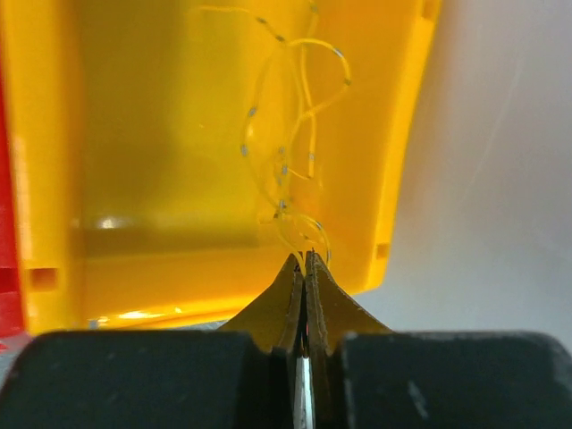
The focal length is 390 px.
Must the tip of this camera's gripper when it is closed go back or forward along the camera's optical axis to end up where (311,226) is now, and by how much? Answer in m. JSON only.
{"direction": "forward", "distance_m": 0.039}

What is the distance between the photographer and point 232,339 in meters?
0.034

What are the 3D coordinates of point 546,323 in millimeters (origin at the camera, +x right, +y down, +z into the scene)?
(82, 34, 116)

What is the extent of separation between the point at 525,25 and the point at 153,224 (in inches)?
6.56

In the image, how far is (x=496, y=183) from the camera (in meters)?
0.123

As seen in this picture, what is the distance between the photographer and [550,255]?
0.364 feet

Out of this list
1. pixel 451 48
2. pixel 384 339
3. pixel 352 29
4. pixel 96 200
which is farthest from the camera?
pixel 96 200

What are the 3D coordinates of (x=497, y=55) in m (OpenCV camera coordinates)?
(0.065, -0.049, 0.114)

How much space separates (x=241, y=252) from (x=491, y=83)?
13.3cm

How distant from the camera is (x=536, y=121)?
4.20 inches

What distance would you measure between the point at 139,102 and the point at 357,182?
0.329ft

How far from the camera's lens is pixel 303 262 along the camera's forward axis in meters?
0.137

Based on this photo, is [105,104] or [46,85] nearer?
[46,85]

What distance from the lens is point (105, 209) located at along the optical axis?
0.588ft

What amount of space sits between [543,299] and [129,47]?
18.0 cm

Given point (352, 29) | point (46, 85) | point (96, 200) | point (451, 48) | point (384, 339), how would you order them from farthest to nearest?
point (96, 200) > point (352, 29) > point (451, 48) > point (46, 85) > point (384, 339)

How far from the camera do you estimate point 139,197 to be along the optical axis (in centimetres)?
18.3

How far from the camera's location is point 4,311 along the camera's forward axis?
0.109 meters

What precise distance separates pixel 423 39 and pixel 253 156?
9.9cm

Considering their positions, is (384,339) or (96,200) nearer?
(384,339)

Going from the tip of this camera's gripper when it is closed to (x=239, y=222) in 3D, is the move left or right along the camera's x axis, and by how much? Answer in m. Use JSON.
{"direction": "left", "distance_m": 0.031}

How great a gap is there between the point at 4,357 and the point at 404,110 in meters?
0.211

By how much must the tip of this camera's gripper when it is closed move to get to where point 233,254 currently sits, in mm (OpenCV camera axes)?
(-33, 2, 48)

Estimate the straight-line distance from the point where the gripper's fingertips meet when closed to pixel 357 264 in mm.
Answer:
26

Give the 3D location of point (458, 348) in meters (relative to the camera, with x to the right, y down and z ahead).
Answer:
(0.015, 0.011, 0.032)

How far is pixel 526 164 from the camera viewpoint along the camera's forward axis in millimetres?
112

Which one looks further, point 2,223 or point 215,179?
point 215,179
